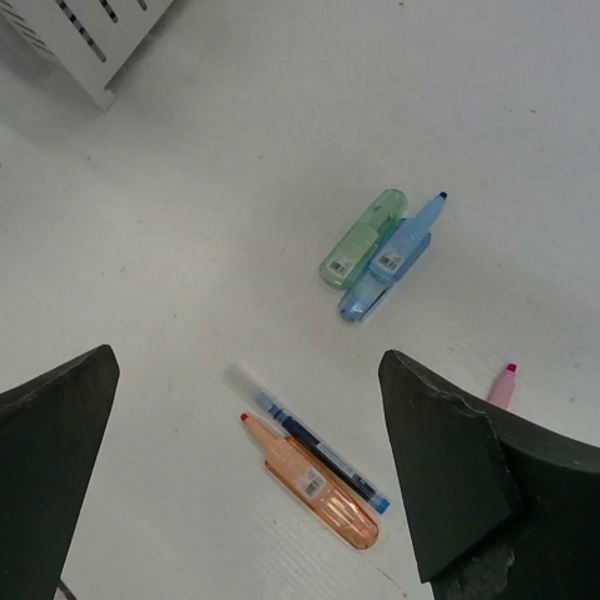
The z-distance from the camera to the pink marker at [501, 391] is 31 centimeters.
Tip to tip, the stubby translucent blue plastic marker at [393, 259] measures about 12 centimeters.
In this image, the depth of the stubby translucent blue plastic marker at [393, 259] is roughly 34 centimeters.
